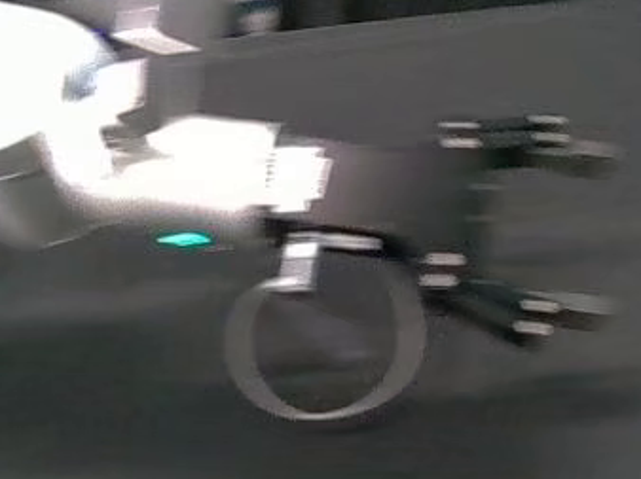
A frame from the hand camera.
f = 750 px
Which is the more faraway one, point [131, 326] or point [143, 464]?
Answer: point [131, 326]
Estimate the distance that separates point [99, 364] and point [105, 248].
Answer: ~0.10 m
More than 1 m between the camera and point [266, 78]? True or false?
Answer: false
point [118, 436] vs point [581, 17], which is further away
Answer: point [581, 17]
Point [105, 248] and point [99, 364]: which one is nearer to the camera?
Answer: point [99, 364]
